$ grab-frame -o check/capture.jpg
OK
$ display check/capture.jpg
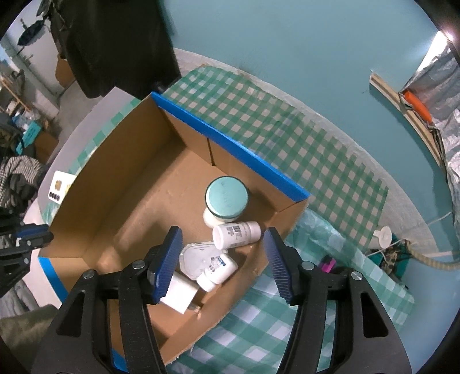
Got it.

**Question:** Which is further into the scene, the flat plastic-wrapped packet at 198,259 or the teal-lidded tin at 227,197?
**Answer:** flat plastic-wrapped packet

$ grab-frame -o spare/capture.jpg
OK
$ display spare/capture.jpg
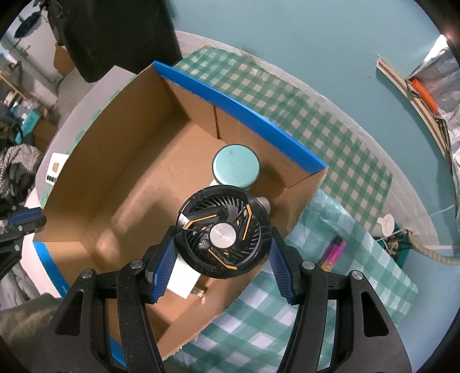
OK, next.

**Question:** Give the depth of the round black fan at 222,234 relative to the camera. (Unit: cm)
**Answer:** 10.6

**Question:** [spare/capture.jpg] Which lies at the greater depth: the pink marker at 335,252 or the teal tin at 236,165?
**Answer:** pink marker

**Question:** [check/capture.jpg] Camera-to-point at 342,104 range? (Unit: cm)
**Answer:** 49.3

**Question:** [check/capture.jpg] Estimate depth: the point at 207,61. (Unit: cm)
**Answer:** 78.5

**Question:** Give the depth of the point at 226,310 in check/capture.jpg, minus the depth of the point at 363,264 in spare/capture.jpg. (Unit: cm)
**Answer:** -7.9

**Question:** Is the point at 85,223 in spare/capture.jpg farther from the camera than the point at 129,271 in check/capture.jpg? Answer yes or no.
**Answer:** Yes

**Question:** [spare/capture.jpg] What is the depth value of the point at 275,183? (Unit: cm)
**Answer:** 23.6

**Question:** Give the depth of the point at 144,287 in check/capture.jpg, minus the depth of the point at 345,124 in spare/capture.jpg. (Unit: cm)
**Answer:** -51.9

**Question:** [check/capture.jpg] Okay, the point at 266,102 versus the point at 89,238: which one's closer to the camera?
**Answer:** point at 89,238

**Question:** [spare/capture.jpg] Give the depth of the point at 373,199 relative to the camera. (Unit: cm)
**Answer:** 52.9

